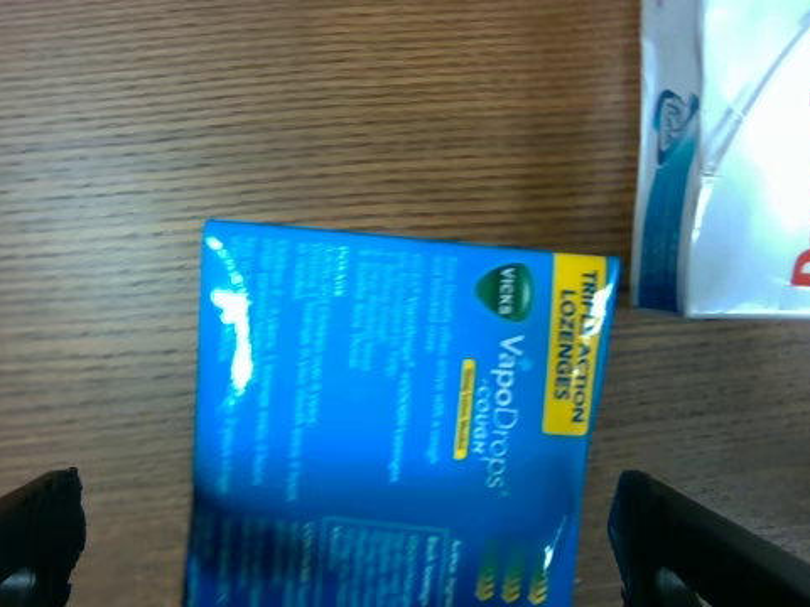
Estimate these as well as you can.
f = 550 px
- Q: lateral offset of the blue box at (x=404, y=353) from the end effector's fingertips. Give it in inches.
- Right by 0.4 in
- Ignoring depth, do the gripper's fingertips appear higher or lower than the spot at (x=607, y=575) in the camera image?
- Higher
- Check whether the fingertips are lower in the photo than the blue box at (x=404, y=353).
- Yes
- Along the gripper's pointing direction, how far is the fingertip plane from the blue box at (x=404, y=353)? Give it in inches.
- Approximately 0.7 in
